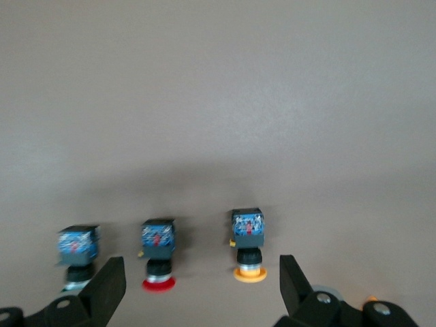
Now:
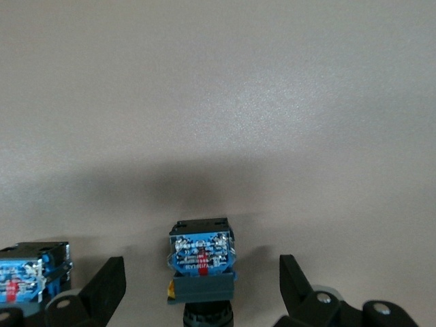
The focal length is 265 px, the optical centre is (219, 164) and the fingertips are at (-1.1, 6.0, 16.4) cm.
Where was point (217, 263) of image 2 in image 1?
[256, 229]
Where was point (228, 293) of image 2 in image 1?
[261, 243]
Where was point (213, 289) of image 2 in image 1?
[253, 241]
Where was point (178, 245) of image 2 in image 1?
[237, 220]
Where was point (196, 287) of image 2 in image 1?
[245, 240]
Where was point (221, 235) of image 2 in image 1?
[257, 215]
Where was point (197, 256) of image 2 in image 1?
[246, 225]
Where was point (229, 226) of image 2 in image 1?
[260, 211]
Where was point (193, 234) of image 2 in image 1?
[244, 214]
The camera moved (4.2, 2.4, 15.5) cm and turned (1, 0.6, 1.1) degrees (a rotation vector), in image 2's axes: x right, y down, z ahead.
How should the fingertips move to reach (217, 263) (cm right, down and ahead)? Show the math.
Same point in image 1: (256, 229)
Lens distortion: small
With the camera's turn undone = (256, 229) rotated by (-1, -0.6, -1.1) degrees = (255, 233)
Disparity in x = 255 - 217 = 38 px
Pixels from centre = 255 - 219 = 36 px
Depth = (focal length * move right - pixels from centre * move ahead) / disparity = (265 * 4.2 - 36 * 15.5) / 38 = (1113 - 558) / 38 = 555 / 38 = 14.6 cm
Right of the camera = (x - centre x) * depth / focal length = (217 - 219) * 14.6 / 265 = -0.1 cm
Down from the camera = (y - centre y) * depth / focal length = (263 - 164) * 14.6 / 265 = 5.5 cm
Offset = (right, down, depth) - fingertips = (-0.1, 5.5, 14.6) - (-1.1, 6.0, 16.4) = (1.0, -0.5, -1.8) cm
Would the fingertips close on that exact spot? yes
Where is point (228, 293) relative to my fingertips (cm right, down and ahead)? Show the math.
Same point in image 1: (261, 243)
Lens distortion: small
With the camera's turn undone = (261, 243) rotated by (-1, -0.6, -1.1) degrees = (260, 247)
Disparity in y = 247 - 293 = -46 px
Pixels from centre = 247 - 164 = 83 px
Depth = (focal length * move down - pixels from centre * move ahead) / disparity = (265 * 2.4 - 83 * 15.5) / (-46) = (636 - 1286.5) / (-46) = -650.5 / (-46) = 14.1 cm
Right of the camera = (x - centre x) * depth / focal length = (228 - 219) * 14.1 / 265 = 0.5 cm
Down from the camera = (y - centre y) * depth / focal length = (293 - 164) * 14.1 / 265 = 6.9 cm
Offset = (right, down, depth) - fingertips = (0.5, 6.9, 14.1) - (-1.1, 6.0, 16.4) = (1.6, 0.9, -2.3) cm
Would the fingertips close on that exact spot? yes
